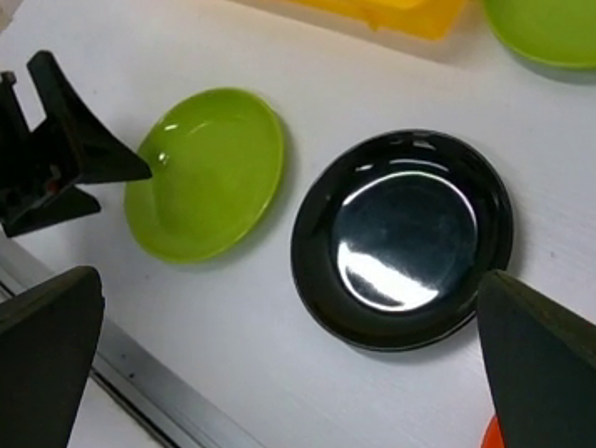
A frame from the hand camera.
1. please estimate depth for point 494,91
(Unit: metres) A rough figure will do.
About 0.44 metres.
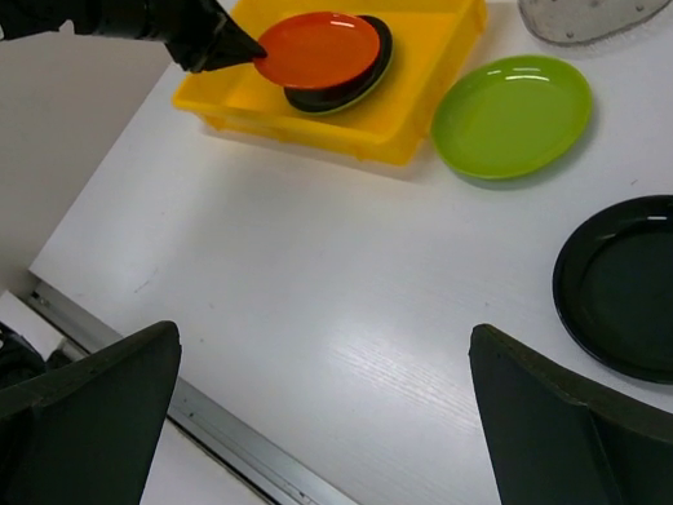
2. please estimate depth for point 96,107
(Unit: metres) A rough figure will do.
About 0.80 metres.
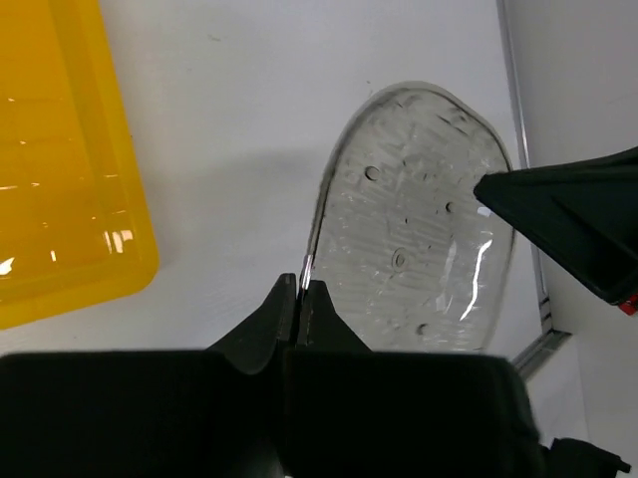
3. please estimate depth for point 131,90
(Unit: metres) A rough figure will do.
About 0.27 metres.
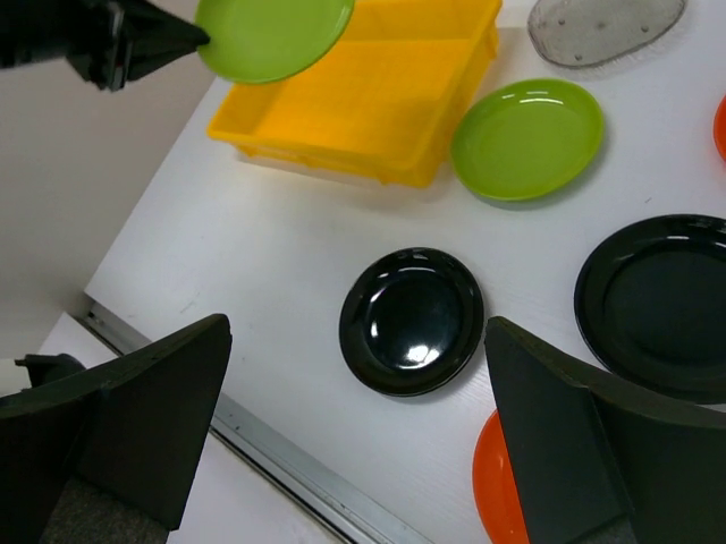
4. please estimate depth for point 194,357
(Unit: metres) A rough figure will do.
About 0.12 metres.
